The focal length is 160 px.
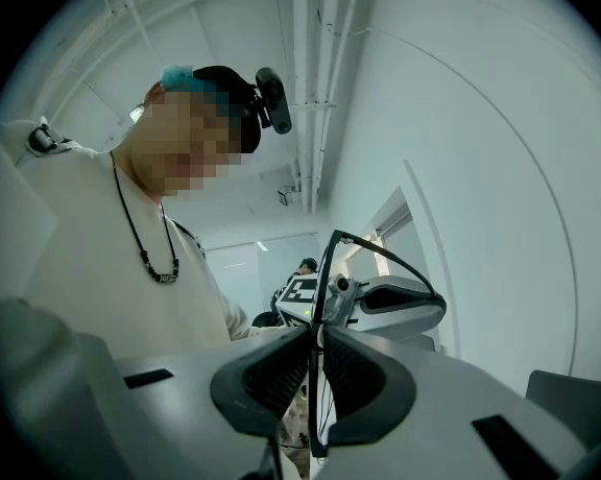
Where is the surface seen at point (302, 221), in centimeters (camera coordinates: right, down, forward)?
(2.8, -35.4, 304.5)

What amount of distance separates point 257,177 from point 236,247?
147.7cm

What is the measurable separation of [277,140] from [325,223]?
1.67 metres

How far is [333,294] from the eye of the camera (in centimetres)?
19.9

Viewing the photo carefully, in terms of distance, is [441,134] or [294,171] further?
[294,171]

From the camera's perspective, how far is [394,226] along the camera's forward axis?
3.961 feet

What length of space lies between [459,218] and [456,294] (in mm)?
307

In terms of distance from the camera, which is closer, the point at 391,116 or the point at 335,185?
the point at 391,116

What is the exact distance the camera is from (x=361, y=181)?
4.315 ft

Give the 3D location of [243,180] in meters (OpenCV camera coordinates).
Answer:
(-1.228, -1.286, 3.232)

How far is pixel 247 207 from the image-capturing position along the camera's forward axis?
10.451 ft

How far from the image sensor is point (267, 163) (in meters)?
2.70

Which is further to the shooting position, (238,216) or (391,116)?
(238,216)

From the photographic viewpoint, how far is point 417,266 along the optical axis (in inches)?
38.03

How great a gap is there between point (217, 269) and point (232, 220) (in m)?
1.03

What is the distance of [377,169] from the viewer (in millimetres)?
1009

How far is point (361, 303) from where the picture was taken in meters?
0.18

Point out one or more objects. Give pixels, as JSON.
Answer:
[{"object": "glasses", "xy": [316, 325]}]
